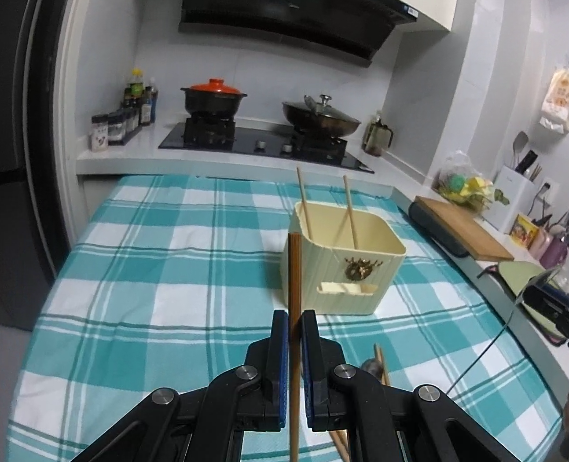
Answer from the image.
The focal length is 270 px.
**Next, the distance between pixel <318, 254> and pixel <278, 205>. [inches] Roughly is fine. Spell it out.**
fourteen inches

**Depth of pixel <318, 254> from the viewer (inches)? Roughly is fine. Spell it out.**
thirteen inches

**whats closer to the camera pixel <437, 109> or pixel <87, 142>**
pixel <87, 142>

